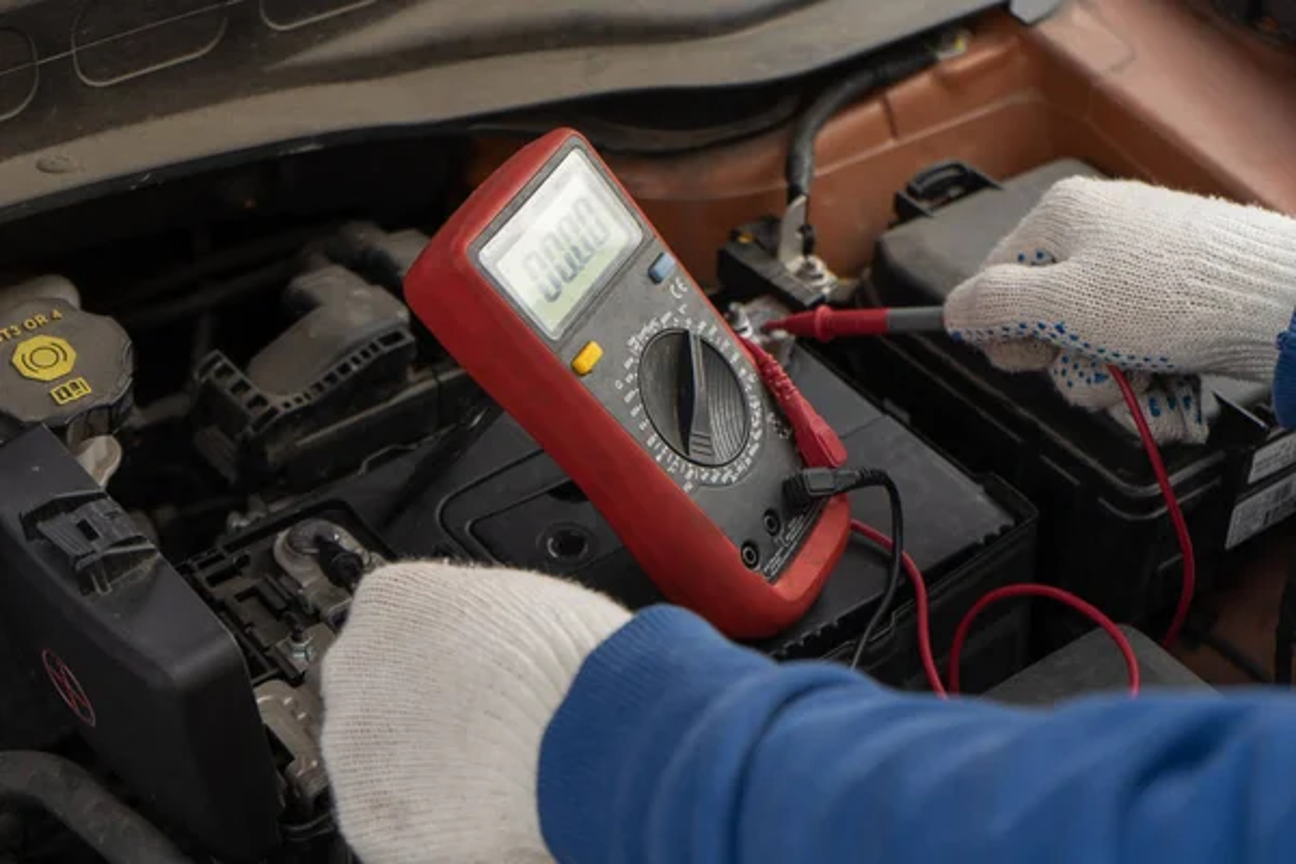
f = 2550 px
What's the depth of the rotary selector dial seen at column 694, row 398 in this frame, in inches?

approximately 32.9in

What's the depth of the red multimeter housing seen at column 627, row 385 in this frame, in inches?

approximately 32.3in

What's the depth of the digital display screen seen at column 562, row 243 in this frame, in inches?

approximately 32.4in

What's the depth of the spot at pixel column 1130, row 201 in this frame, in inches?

approximately 35.1in

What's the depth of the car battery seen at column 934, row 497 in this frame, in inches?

approximately 35.6in

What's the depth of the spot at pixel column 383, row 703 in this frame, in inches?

approximately 29.3in

